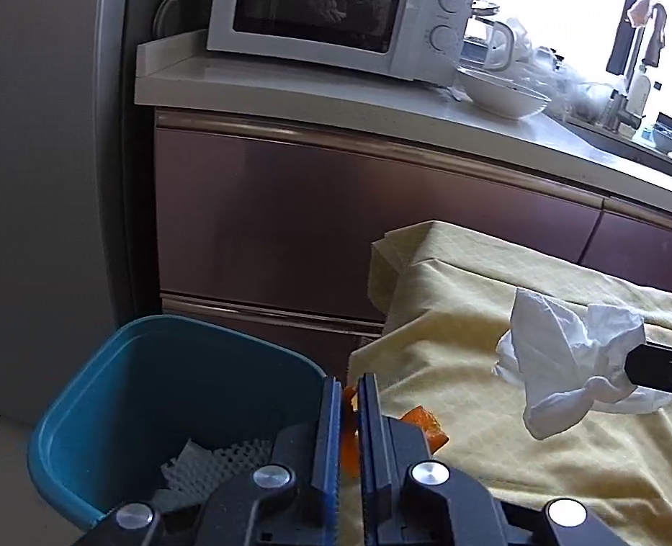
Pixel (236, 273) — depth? About 707mm from the camera.
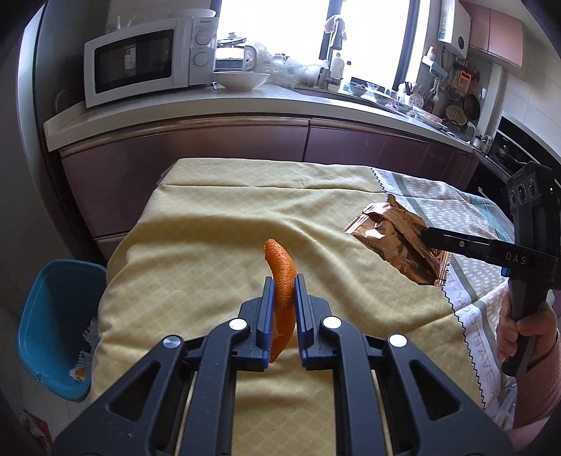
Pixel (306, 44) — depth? About 883mm from the camera.
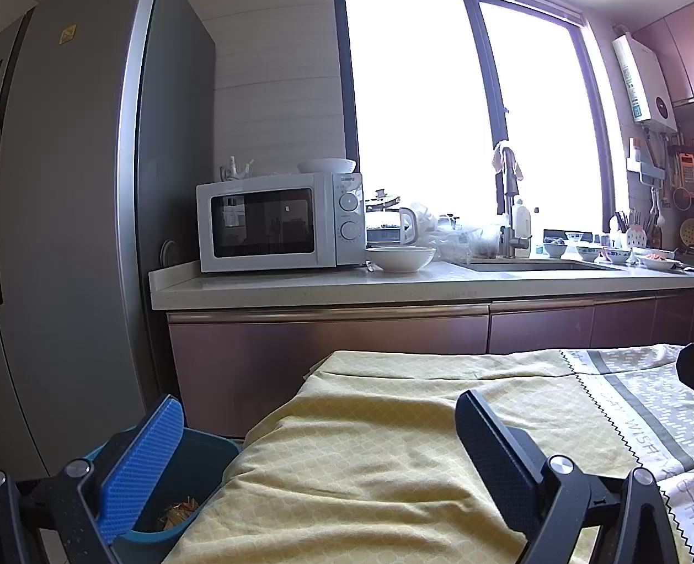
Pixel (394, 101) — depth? About 1285mm from the camera.
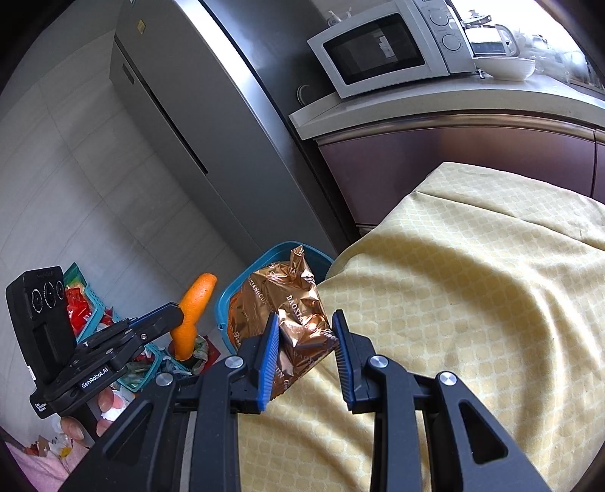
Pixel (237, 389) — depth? About 68mm from the camera.
